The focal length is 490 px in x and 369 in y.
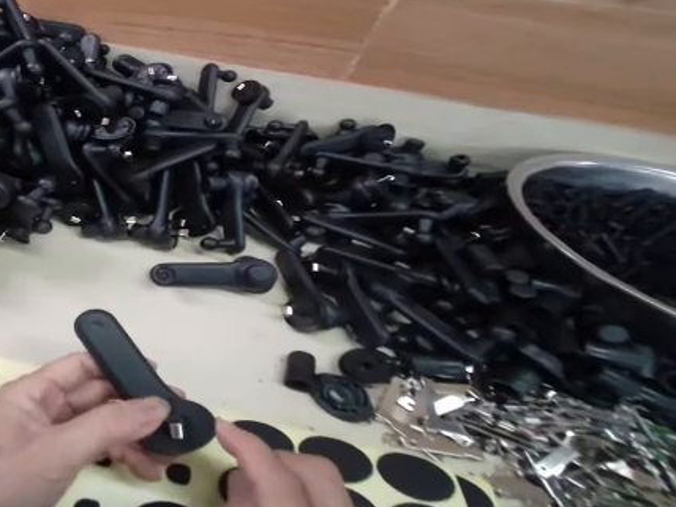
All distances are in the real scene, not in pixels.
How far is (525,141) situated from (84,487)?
0.582 m

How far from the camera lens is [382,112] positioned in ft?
1.862

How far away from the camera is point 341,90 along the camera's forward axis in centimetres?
54.6

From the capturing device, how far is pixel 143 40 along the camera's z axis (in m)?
0.469

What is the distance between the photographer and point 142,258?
1.325 ft

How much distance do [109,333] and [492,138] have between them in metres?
0.495

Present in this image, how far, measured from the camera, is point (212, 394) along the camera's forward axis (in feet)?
1.113

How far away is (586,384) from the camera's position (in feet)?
1.442

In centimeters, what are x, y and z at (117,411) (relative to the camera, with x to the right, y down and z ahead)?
(-9.3, 9.7, 21.8)

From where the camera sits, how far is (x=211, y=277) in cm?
39.0

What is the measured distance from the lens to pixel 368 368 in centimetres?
40.1

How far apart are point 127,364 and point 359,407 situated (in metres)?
0.173

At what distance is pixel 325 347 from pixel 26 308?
0.222 m

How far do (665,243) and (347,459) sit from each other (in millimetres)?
418

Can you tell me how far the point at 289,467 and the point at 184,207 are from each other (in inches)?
11.22

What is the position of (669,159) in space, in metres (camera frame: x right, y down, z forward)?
(0.281, -0.125, 0.654)

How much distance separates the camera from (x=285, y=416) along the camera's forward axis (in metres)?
0.350

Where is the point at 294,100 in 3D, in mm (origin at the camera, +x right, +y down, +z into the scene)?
(-38, -213, 547)
